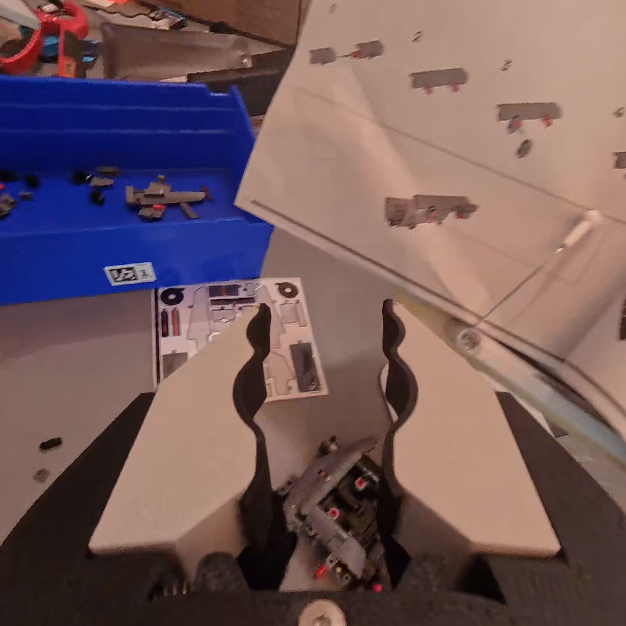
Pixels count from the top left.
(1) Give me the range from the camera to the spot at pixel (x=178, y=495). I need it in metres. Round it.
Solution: 0.07 meters.
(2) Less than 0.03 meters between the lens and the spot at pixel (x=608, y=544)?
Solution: No.
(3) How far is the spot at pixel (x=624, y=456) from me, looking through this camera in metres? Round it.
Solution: 0.22 meters.
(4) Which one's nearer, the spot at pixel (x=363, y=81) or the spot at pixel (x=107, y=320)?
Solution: The spot at pixel (x=363, y=81).
